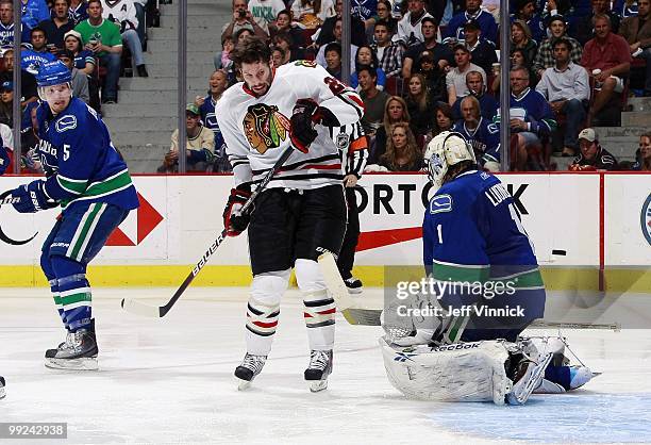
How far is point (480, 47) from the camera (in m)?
18.750
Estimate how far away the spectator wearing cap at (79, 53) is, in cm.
1937.5
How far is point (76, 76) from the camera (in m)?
19.094
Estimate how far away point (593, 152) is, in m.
17.984
